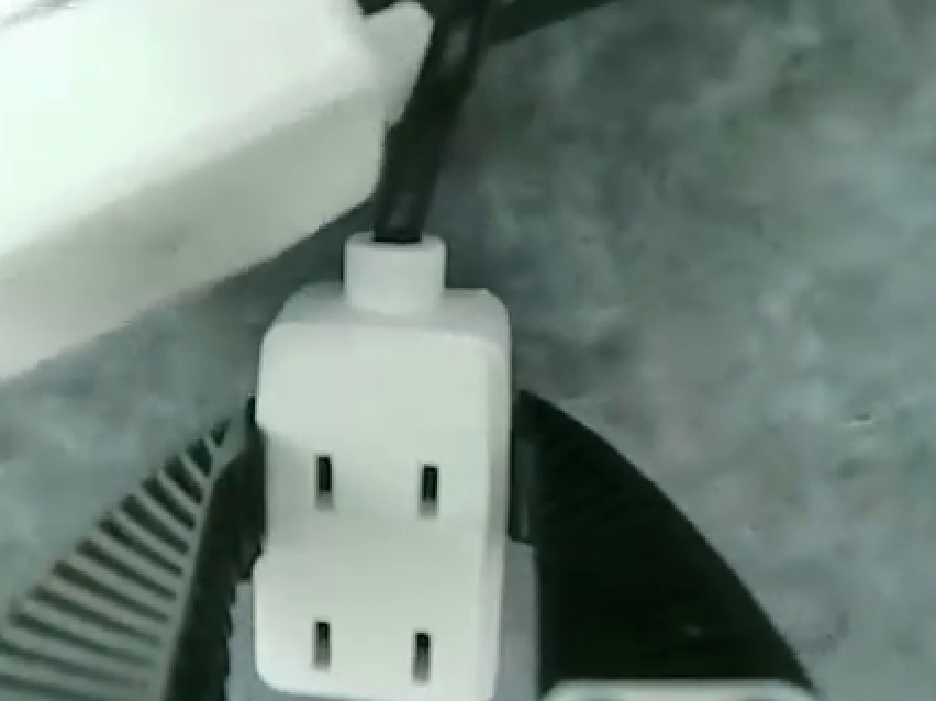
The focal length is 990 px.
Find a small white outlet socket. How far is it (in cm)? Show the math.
Position in the image: (385, 550)
Opposite edges: (264, 468), (510, 476)
Size in pixels = sqrt((510 - 264)**2 + (476 - 468)**2) = 246 px
True size ~ 2.8 cm
Depth = focal length * true size / size in pixels = 990 * 2.8 / 246 = 11.3 cm
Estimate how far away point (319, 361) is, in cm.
11.0
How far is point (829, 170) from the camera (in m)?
0.134
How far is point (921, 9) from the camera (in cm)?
12.6
